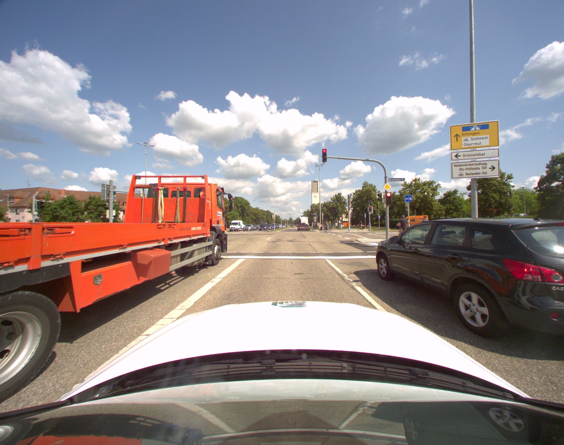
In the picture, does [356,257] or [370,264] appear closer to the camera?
[370,264]

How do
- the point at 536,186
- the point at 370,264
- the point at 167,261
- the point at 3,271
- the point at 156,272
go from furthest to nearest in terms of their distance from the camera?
1. the point at 536,186
2. the point at 370,264
3. the point at 167,261
4. the point at 156,272
5. the point at 3,271

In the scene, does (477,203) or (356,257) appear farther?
(477,203)

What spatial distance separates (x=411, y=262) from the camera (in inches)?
166

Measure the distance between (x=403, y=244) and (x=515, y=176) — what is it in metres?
46.1

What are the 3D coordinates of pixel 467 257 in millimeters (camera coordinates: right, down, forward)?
(2545, 500, 2954)

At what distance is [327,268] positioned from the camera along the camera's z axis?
22.5 ft

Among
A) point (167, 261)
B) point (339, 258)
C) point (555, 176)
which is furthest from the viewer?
point (555, 176)

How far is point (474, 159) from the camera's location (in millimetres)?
11561

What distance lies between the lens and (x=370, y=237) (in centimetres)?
1862

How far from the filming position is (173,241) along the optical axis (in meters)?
4.48

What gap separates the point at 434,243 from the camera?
369 cm

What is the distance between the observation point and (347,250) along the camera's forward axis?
36.0 ft

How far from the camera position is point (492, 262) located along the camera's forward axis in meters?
2.65

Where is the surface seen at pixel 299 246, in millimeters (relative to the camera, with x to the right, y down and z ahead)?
(842, 1521, 12824)

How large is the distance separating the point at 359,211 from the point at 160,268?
6099cm

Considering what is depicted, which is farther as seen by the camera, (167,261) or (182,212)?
(182,212)

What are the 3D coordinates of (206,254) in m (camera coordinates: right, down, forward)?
(-2.35, 0.98, 6.22)

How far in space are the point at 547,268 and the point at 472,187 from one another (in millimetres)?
46643

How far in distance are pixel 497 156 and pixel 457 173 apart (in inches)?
68.6

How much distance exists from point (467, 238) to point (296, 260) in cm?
565

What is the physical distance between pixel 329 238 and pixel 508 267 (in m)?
15.5

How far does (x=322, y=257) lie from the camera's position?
28.8 feet
